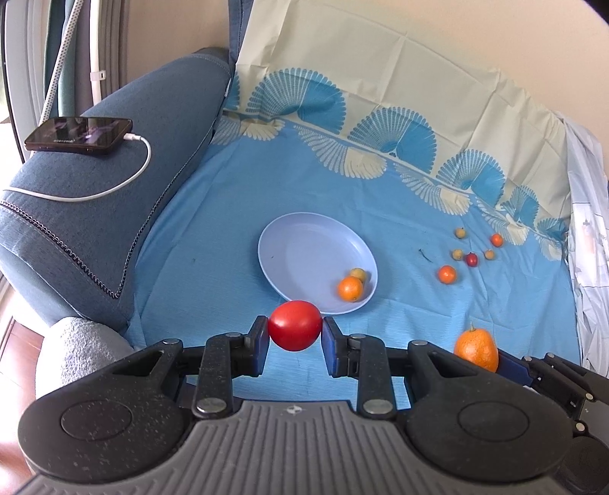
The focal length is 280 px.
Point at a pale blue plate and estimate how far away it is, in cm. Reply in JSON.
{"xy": [305, 251], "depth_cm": 45.4}
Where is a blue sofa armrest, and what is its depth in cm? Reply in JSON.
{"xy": [95, 198], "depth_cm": 24.0}
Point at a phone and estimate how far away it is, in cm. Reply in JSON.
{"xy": [78, 135], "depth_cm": 24.9}
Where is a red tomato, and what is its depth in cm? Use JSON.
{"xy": [295, 324], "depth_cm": 13.0}
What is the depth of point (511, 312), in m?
0.502
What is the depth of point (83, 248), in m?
0.224
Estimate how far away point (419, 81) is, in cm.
58.9
